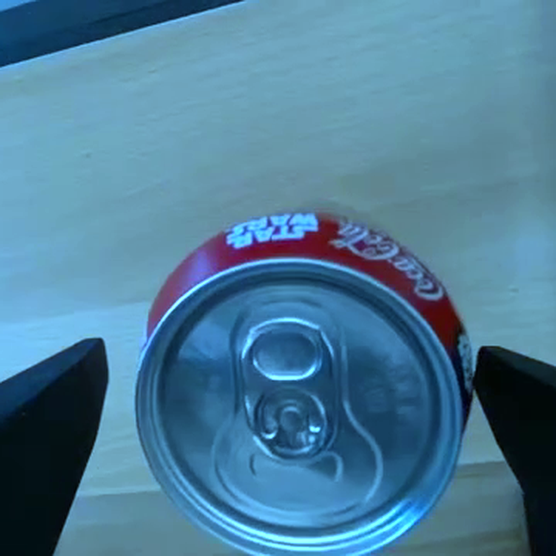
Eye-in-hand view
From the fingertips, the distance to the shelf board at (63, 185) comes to six inches.
